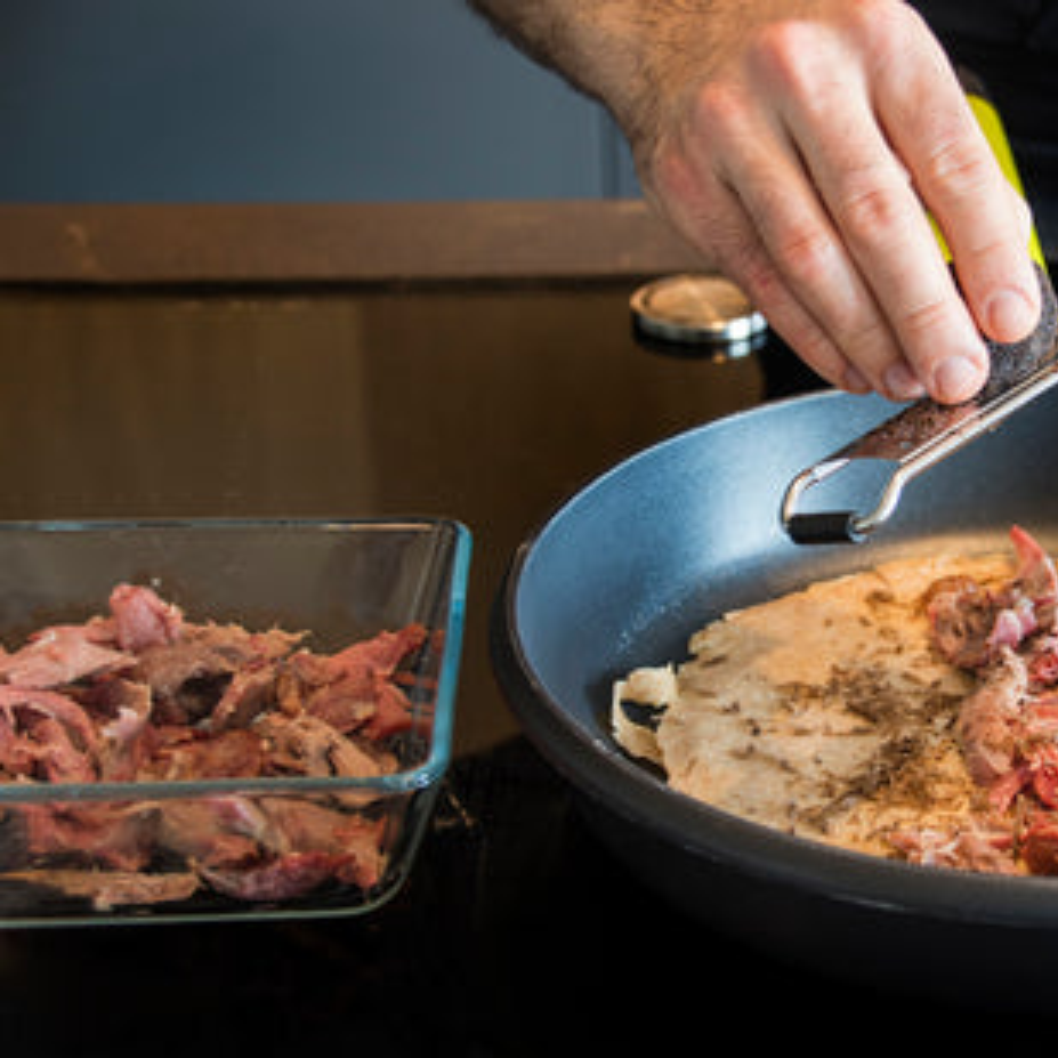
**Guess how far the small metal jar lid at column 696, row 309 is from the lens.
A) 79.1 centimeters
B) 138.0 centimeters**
A

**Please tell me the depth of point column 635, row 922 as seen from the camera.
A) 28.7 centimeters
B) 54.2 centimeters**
B

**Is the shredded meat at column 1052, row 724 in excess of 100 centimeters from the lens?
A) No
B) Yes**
A

